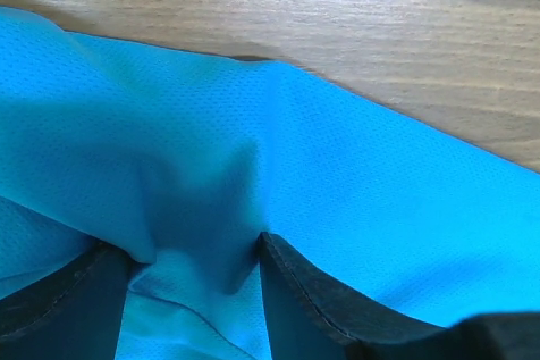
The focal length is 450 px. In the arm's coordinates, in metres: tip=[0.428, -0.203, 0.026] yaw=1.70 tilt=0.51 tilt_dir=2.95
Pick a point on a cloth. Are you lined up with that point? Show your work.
Cloth: at (11, 140)
Where the gripper would land: (193, 241)
Error right in the picture ≈ -0.049 m
Error up in the picture ≈ 0.041 m
Picture right, in the arm's axes = (cos(yaw), sin(yaw)) = (cos(1.70), sin(1.70)) = (-0.129, 0.992)
Picture up, in the arm's axes = (-sin(yaw), cos(yaw)) = (-0.992, -0.129)
Move = error right · picture right + error up · picture up = -0.049 · (-0.129, 0.992) + 0.041 · (-0.992, -0.129) = (-0.034, -0.054) m
New position = tip + move = (0.428, -0.203) + (-0.034, -0.054) = (0.394, -0.257) m
Length of the move = √((-0.034)² + (-0.054)²) = 0.064 m
Lined up (within 0.02 m)? 0.064 ≥ 0.02, so no
